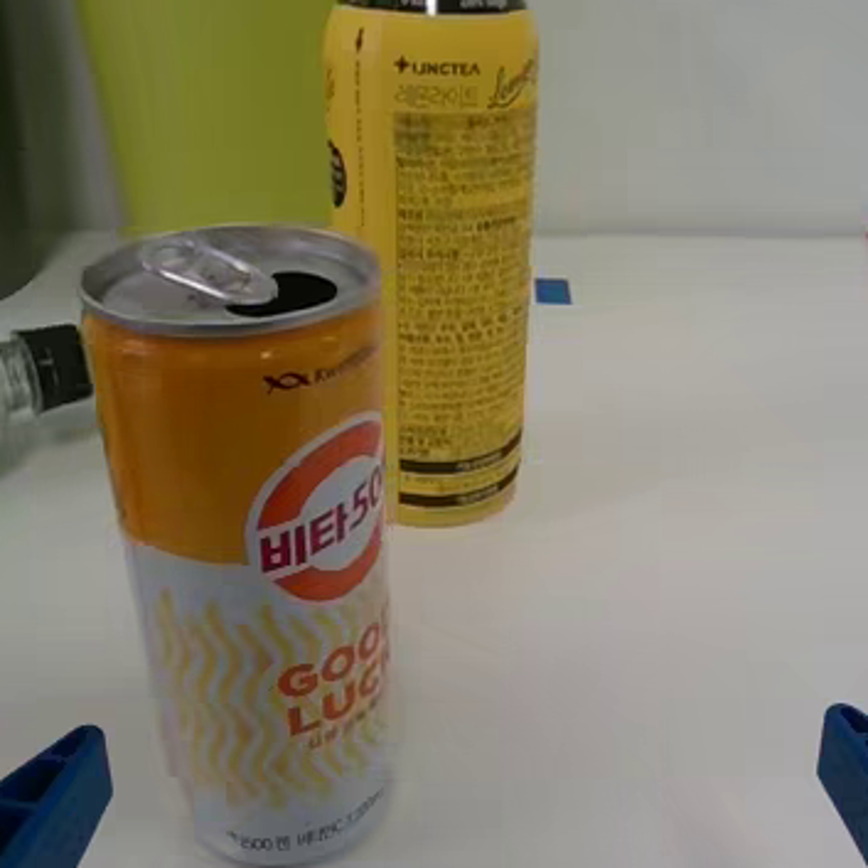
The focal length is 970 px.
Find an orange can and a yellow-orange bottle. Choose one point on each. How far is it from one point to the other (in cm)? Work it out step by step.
Orange can: pixel (242, 416), depth ~ 15.5 cm
Yellow-orange bottle: pixel (431, 82), depth ~ 25.8 cm
Difference across the image ~ 9.9 cm
Depth difference = 25.8 - 15.5 = 10.3 cm
Total distance = sqrt(difference across the image**2 + depth difference**2) = sqrt(9.9**2 + 10.3**2) = 14.3 cm
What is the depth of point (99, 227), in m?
0.61
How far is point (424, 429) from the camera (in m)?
0.31
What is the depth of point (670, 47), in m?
0.57
